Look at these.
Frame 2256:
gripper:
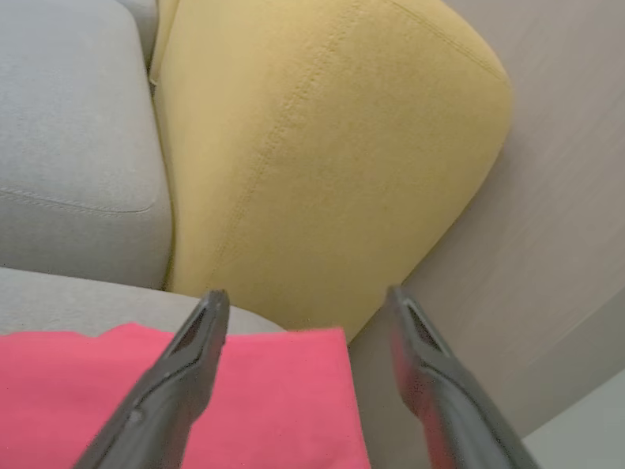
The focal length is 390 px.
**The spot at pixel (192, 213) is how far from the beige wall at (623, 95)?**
479 mm.

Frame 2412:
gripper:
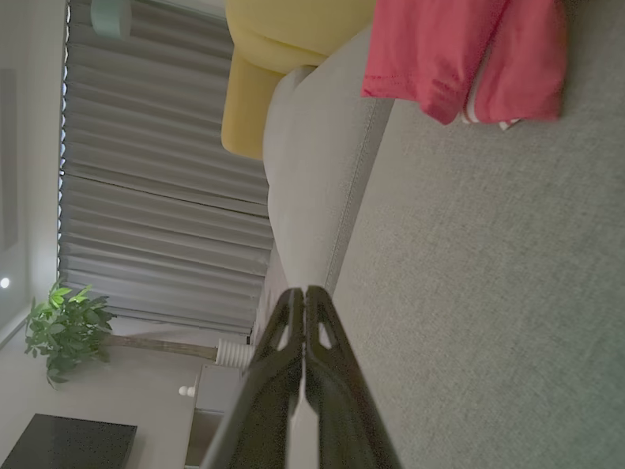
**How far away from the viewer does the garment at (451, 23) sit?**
203 mm.

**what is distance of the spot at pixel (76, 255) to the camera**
3705 mm.

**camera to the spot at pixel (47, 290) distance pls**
3727 mm.

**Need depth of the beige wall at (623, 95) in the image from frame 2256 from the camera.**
399 mm.

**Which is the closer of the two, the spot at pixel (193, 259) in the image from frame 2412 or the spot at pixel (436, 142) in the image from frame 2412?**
The spot at pixel (436, 142) in the image from frame 2412.

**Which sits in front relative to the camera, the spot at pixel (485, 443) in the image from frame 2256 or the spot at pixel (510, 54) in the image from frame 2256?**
The spot at pixel (485, 443) in the image from frame 2256.

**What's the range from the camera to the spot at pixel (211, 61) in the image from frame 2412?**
3355 mm.

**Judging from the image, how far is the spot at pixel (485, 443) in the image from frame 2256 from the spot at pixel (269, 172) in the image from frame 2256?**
365 mm.

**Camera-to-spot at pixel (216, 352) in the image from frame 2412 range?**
3447 mm.

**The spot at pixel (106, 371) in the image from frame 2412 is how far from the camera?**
3192 mm.

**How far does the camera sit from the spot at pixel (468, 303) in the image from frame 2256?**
492 mm.

